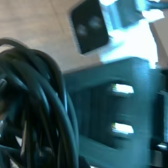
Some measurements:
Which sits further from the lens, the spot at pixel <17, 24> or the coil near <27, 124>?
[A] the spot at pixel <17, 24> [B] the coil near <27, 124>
[A]
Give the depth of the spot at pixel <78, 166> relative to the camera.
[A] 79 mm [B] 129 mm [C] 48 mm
[A]
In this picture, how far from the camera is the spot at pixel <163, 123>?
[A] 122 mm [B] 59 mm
[A]
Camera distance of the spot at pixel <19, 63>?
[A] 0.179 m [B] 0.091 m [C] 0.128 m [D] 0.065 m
[B]
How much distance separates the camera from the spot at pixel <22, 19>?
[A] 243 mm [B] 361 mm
[B]
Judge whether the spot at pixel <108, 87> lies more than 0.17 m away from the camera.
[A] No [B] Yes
[A]
